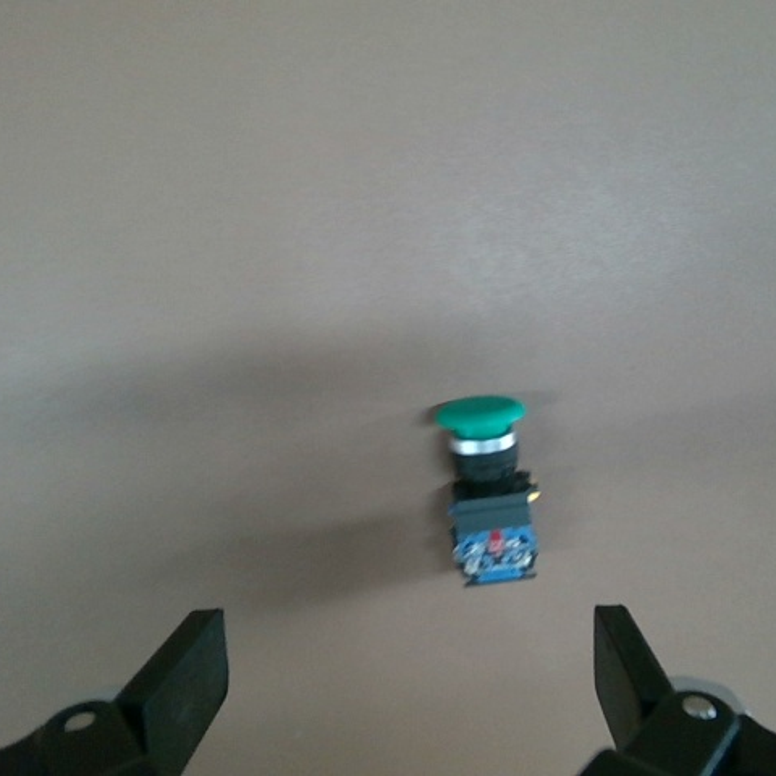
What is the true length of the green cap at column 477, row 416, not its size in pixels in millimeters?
36 millimetres
